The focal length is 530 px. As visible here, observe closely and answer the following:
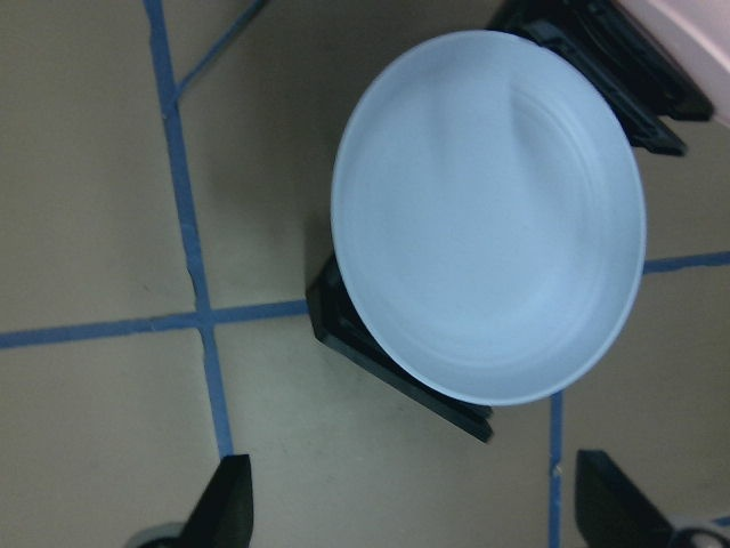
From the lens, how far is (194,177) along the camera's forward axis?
309mm

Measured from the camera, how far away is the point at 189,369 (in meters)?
0.337

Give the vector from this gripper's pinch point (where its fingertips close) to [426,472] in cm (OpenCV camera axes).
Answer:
(3.0, 8.7, 23.1)

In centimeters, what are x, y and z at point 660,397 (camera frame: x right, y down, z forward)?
(22.9, 9.5, 41.3)

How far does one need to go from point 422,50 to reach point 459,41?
0.023 meters

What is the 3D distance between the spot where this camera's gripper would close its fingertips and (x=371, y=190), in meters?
0.162

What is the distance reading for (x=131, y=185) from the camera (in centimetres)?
30.4

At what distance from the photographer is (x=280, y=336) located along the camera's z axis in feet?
1.127

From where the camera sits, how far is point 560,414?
0.401m

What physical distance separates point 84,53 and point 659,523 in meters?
0.323

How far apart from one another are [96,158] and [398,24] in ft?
0.618

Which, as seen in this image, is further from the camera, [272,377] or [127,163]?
[272,377]

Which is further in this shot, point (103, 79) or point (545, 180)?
point (545, 180)

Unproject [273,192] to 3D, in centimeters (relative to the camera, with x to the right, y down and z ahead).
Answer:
(-5.7, -5.0, 31.8)

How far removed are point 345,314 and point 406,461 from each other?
0.158 meters

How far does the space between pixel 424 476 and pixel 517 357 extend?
0.435ft

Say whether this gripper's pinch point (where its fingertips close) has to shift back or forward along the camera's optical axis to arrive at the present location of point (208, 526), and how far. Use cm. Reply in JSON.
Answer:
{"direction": "back", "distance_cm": 4.8}

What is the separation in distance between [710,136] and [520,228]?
0.523ft

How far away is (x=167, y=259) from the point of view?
31.7cm

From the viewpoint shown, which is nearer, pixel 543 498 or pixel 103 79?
pixel 103 79

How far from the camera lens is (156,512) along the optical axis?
0.358m

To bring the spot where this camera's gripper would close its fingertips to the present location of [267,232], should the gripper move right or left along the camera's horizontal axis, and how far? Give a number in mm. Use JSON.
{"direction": "left", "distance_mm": 74}

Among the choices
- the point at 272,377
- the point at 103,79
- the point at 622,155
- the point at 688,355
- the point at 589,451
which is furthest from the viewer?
the point at 688,355

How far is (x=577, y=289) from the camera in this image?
0.331 m

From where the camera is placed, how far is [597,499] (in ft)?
0.429

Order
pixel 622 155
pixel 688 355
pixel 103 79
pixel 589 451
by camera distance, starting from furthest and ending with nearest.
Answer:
pixel 688 355, pixel 622 155, pixel 103 79, pixel 589 451

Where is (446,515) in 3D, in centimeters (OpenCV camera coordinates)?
(6.0, 18.3, 40.4)
